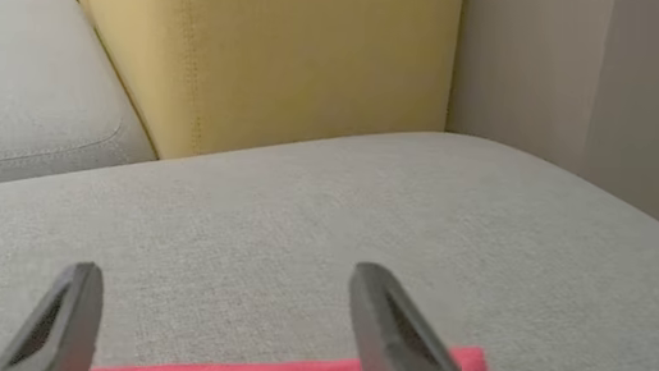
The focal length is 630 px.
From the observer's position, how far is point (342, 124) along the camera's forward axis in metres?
0.67

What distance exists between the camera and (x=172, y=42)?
1.969ft

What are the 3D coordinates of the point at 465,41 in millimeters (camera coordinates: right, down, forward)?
(138, -150, 709)

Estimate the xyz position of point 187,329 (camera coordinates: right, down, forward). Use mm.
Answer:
(-65, 67, 284)

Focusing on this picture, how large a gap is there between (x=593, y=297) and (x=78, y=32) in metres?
0.95

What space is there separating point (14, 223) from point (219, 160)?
0.556 feet

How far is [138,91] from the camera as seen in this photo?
0.76 m

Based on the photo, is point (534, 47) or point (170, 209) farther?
point (534, 47)

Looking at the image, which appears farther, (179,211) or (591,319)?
(179,211)

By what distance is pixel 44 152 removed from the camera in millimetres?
606

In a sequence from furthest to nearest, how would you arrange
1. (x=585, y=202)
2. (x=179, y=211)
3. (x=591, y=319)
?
(x=585, y=202) → (x=179, y=211) → (x=591, y=319)

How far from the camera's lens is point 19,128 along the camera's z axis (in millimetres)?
620

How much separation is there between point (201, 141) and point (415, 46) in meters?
0.23

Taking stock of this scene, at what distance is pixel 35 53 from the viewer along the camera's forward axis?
85.4cm

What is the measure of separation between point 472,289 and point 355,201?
11.0cm

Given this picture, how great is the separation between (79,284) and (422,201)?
0.34m

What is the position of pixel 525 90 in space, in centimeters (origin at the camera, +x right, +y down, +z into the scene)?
(18.1, -8.9, 64.6)

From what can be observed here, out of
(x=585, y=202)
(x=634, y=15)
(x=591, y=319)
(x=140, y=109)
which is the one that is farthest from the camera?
(x=140, y=109)

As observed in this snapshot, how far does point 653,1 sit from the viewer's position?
0.56 meters

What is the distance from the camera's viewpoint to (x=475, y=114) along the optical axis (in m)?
0.71

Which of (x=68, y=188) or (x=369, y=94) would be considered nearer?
(x=68, y=188)

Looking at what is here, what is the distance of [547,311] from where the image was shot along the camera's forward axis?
0.32 metres

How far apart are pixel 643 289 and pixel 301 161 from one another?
0.24 m
